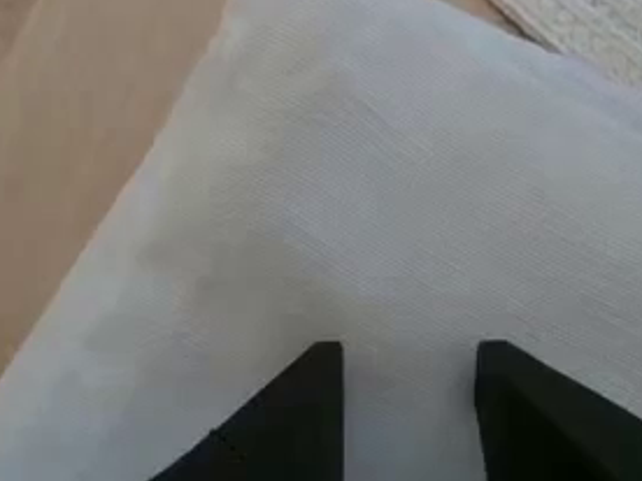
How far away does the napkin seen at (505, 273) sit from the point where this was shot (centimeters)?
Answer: Looks like 11.1 centimeters.
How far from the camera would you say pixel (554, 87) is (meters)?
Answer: Depth: 0.121 meters.
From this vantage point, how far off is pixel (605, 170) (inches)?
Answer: 4.5 inches, roughly.
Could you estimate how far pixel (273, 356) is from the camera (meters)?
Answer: About 0.116 meters.
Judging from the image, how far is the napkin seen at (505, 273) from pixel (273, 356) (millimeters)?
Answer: roughly 37 millimeters
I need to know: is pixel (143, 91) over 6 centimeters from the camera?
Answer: yes
